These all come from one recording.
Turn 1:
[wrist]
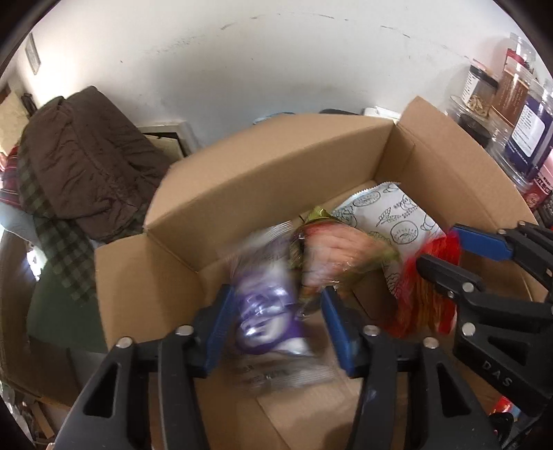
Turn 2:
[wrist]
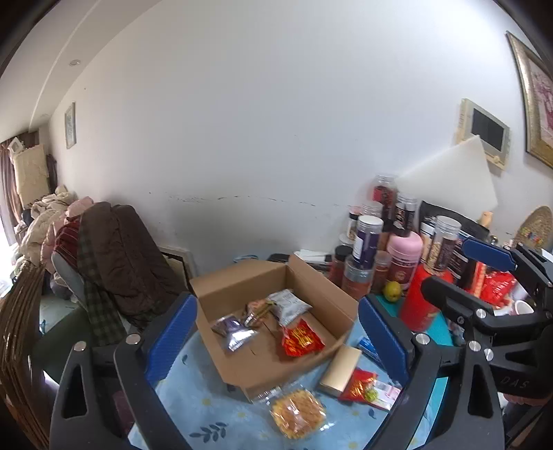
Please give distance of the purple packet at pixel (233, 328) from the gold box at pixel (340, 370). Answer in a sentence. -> The distance of the purple packet at pixel (233, 328) from the gold box at pixel (340, 370) is about 223 millimeters.
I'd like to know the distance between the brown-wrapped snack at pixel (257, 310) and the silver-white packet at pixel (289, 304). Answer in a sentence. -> The distance separating the brown-wrapped snack at pixel (257, 310) and the silver-white packet at pixel (289, 304) is roughly 75 millimeters.
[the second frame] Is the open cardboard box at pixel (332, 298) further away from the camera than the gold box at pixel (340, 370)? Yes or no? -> Yes
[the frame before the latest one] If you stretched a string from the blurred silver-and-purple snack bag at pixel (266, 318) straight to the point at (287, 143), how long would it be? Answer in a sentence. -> The real-world distance between the blurred silver-and-purple snack bag at pixel (266, 318) and the point at (287, 143) is approximately 132 millimeters.
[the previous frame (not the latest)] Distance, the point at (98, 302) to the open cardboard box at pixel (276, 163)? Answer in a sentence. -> The 3D distance between the point at (98, 302) and the open cardboard box at pixel (276, 163) comes to 138 millimeters.
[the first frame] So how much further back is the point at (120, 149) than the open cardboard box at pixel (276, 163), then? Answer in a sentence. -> Relative to the camera, the point at (120, 149) is deeper than the open cardboard box at pixel (276, 163) by 316 millimeters.
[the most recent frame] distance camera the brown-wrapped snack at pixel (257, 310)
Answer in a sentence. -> The distance from the camera to the brown-wrapped snack at pixel (257, 310) is 426 millimeters.
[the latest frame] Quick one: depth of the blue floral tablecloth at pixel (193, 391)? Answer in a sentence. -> The range from the camera to the blue floral tablecloth at pixel (193, 391) is 289 millimeters.
